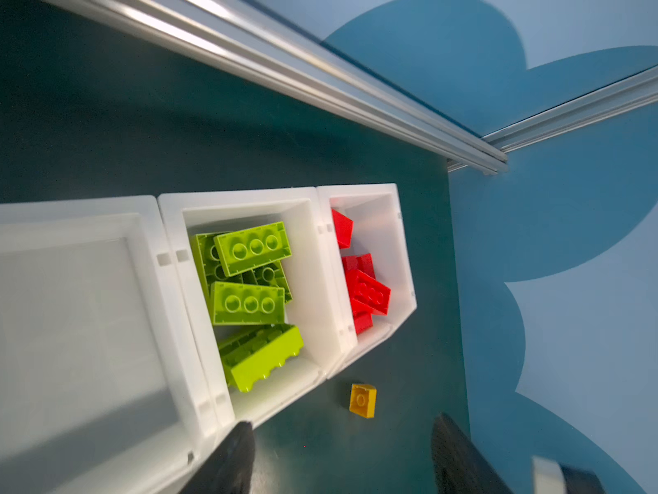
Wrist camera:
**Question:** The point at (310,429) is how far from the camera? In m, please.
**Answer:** 0.305 meters

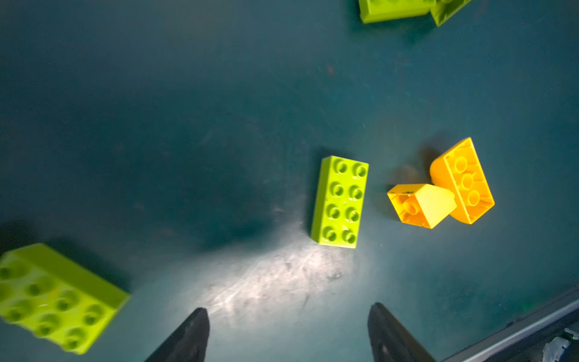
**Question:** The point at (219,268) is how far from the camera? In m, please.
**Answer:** 0.156 meters

